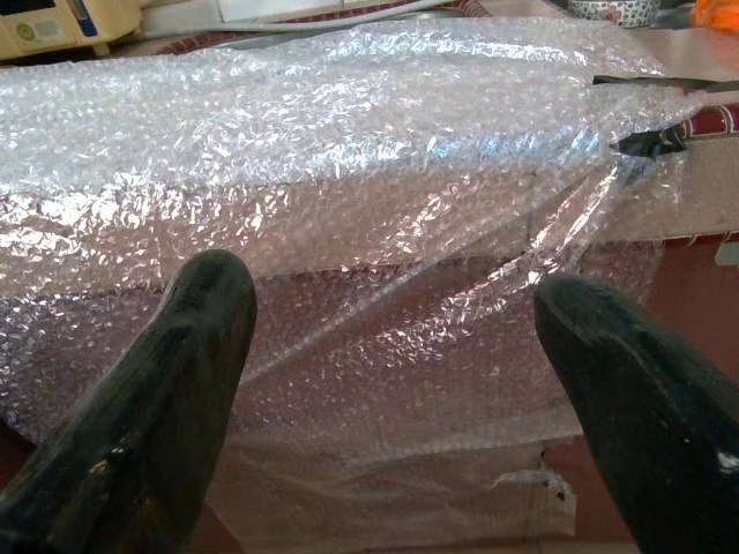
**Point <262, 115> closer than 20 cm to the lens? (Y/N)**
N

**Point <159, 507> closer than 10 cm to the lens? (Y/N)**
Y

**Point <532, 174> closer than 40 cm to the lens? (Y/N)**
Y

